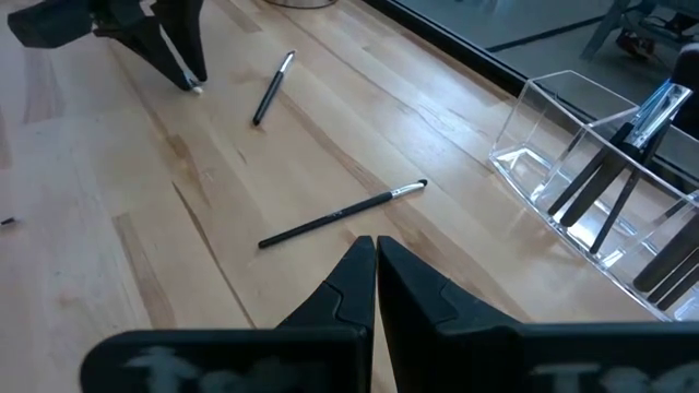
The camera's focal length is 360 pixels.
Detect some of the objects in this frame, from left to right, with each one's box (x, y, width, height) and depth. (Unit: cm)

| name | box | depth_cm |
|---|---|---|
| black makeup brush | [252, 50, 44, 76] | 35.9 |
| black makeup brush | [258, 179, 170, 70] | 27.0 |
| black makeup brush | [589, 123, 82, 131] | 24.1 |
| black makeup brush | [633, 215, 66, 76] | 22.2 |
| black makeup brush | [648, 249, 51, 54] | 22.0 |
| black makeup brush | [657, 263, 42, 48] | 22.0 |

